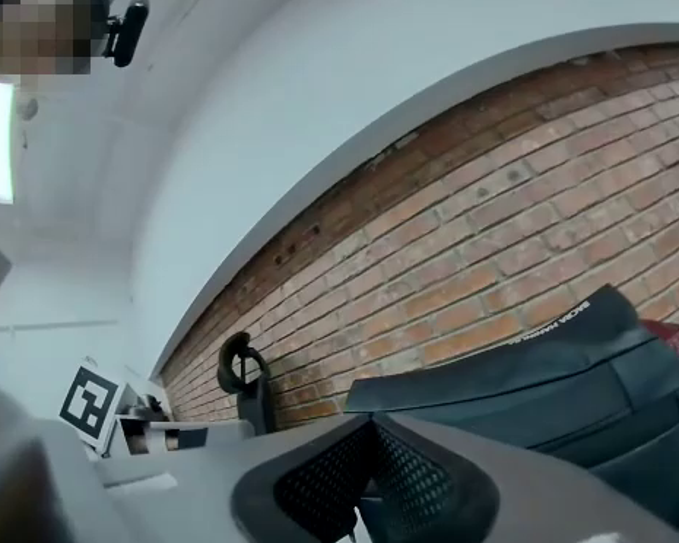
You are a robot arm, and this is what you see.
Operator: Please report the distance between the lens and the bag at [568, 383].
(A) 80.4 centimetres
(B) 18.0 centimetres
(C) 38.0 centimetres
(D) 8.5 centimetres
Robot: (D)
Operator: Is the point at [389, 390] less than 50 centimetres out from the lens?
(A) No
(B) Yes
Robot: (B)
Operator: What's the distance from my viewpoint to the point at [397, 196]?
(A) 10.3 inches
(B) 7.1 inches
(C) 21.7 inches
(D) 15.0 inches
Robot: (C)
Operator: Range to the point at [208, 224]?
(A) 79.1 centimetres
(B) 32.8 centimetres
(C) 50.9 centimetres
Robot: (A)
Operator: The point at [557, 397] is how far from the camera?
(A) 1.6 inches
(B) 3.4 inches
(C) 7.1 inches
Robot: (B)
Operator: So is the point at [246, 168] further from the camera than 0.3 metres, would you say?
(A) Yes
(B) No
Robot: (A)
